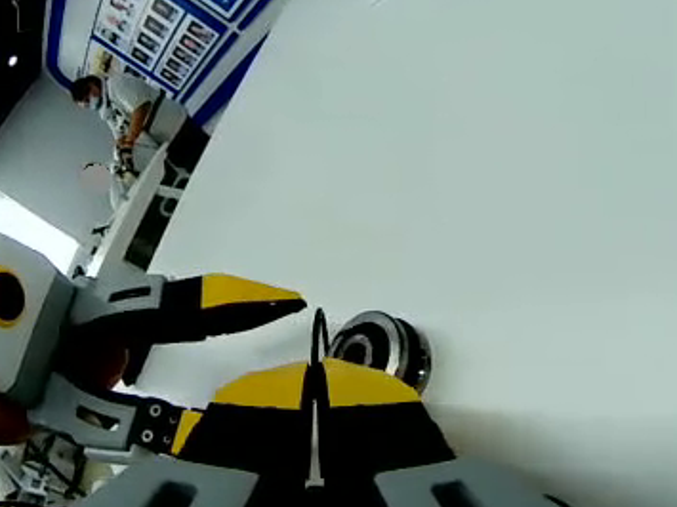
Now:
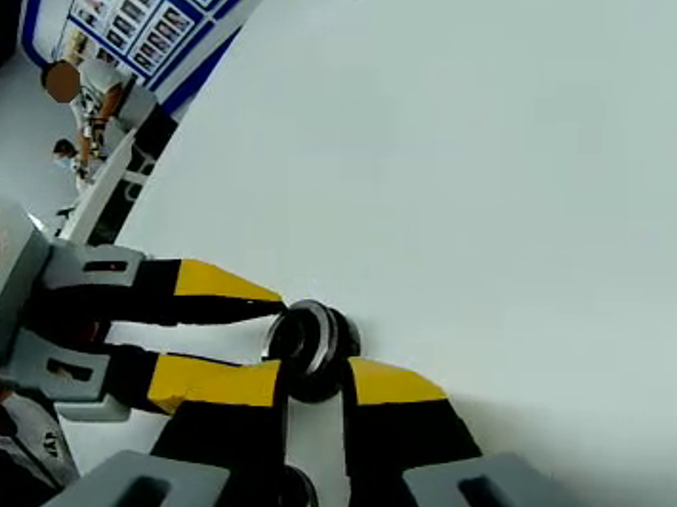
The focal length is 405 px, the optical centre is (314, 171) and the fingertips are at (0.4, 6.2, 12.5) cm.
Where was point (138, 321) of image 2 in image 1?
[168, 342]
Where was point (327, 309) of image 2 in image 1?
[394, 320]
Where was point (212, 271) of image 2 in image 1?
[234, 281]
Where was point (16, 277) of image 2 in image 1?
[43, 321]
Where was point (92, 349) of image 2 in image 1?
[119, 399]
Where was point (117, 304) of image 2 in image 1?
[146, 327]
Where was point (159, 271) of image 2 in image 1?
[183, 289]
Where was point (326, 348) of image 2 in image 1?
[397, 362]
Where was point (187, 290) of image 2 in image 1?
[213, 302]
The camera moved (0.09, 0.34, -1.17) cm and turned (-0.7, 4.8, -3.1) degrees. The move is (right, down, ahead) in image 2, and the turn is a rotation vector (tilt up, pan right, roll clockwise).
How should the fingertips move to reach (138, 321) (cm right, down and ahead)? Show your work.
In image 1: (168, 342)
Lens distortion: too large to triangulate
Depth: about 17.6 cm
Right of the camera: about -8.7 cm
Down from the camera: about 7.4 cm
From the fingertips = (right, down, depth) - fingertips = (-8.7, 7.4, 17.6) - (0.4, 6.2, 12.5) = (-9.1, 1.2, 5.1) cm
Would closing now pinch that exact spot? no
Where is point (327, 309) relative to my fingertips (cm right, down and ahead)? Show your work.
In image 1: (394, 320)
Lens distortion: too large to triangulate
Depth: about 15.8 cm
Right of the camera: about 0.5 cm
Down from the camera: about 5.6 cm
From the fingertips = (right, down, depth) - fingertips = (0.5, 5.6, 15.8) - (0.4, 6.2, 12.5) = (0.1, -0.6, 3.3) cm
Would closing now pinch that exact spot? no
